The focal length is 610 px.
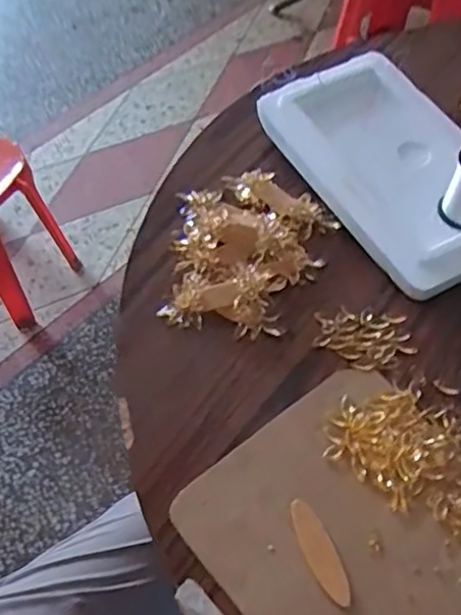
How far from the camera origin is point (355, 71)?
24.07 inches

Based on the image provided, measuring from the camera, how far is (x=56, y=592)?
0.51 meters

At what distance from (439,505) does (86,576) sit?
0.32 m

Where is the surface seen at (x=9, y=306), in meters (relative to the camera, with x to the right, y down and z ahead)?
(-0.488, 0.002, 1.374)

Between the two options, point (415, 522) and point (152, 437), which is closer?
point (415, 522)

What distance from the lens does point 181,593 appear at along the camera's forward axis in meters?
0.36

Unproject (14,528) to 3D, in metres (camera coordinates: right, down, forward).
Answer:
(-0.408, 0.418, 1.116)

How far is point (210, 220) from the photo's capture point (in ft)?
1.74

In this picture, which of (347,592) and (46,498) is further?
(46,498)

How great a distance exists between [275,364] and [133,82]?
172.3 cm

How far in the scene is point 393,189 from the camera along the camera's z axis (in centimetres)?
56.4

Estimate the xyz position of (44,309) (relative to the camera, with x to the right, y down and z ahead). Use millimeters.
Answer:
(-436, 9, 1454)

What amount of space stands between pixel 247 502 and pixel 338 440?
78 mm

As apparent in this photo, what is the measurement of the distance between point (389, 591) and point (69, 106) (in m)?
1.89

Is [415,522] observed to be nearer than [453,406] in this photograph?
Yes

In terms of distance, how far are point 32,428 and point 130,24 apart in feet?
4.55

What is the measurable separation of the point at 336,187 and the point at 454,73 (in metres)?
0.22

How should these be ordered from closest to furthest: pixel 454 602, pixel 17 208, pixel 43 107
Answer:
1. pixel 454 602
2. pixel 17 208
3. pixel 43 107

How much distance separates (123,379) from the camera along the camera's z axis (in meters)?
0.46

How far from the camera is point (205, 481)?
0.41 metres

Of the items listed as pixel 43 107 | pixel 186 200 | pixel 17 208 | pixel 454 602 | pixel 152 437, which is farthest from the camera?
pixel 43 107

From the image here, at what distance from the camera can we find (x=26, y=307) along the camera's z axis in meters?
1.41

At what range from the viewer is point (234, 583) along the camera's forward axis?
363 millimetres
